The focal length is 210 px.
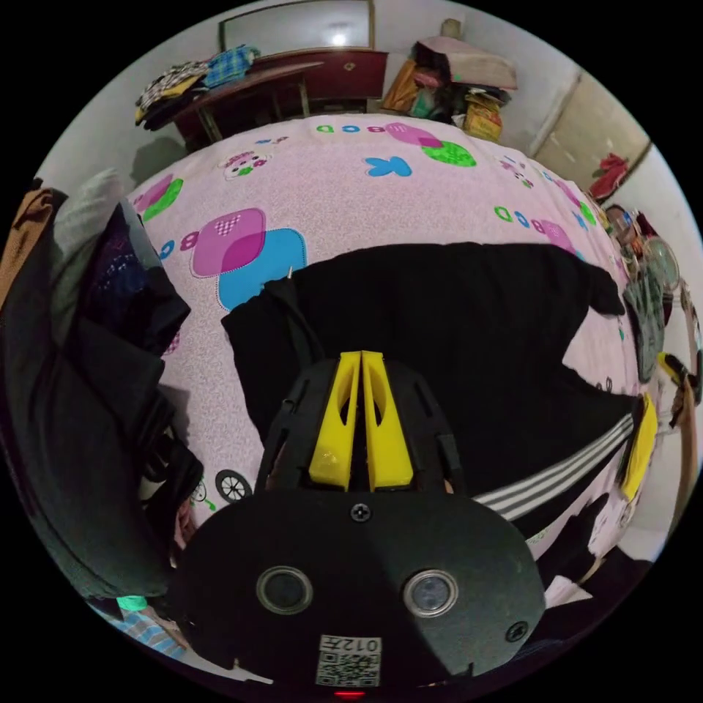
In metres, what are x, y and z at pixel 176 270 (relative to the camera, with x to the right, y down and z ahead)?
(-0.250, -0.123, 0.211)

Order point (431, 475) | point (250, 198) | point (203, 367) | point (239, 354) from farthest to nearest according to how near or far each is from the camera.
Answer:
1. point (250, 198)
2. point (203, 367)
3. point (239, 354)
4. point (431, 475)

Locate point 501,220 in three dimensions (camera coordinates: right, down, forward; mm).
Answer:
(237, -218, 234)

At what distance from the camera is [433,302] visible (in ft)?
0.59

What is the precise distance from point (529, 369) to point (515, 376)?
2.8cm

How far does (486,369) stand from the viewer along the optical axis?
18.6 centimetres

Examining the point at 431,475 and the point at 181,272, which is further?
the point at 181,272

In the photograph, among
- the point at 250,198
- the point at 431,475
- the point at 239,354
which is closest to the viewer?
the point at 431,475

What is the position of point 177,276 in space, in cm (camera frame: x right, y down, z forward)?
(-24.4, -11.2, 21.0)

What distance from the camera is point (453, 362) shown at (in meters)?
0.18

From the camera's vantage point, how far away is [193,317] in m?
0.20

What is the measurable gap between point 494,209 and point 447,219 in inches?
4.52

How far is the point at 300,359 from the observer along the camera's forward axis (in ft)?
0.55

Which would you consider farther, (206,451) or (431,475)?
(206,451)

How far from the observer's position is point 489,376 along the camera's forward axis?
0.19 m

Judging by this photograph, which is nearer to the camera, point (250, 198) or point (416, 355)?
point (416, 355)

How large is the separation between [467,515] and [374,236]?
0.26 metres

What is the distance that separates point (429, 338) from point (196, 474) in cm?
28.5

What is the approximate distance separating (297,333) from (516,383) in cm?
23.9

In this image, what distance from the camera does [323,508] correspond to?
4.7cm

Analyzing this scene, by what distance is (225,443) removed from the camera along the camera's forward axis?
184mm

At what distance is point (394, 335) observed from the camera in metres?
0.18

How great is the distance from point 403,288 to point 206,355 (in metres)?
0.22
